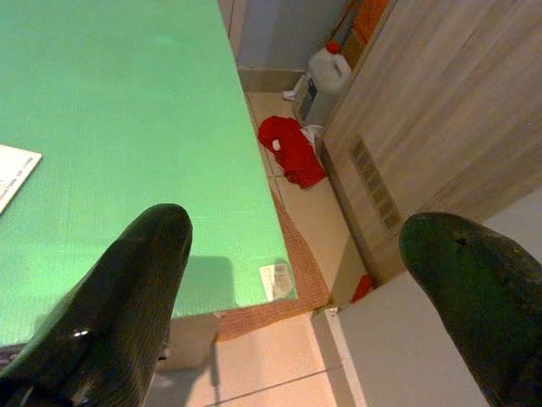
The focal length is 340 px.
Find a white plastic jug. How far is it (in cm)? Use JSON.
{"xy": [324, 82], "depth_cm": 94.3}
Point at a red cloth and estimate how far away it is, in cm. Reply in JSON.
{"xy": [296, 157], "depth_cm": 98.5}
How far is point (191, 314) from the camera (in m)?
0.236
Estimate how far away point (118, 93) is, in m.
0.332
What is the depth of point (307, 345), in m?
0.791
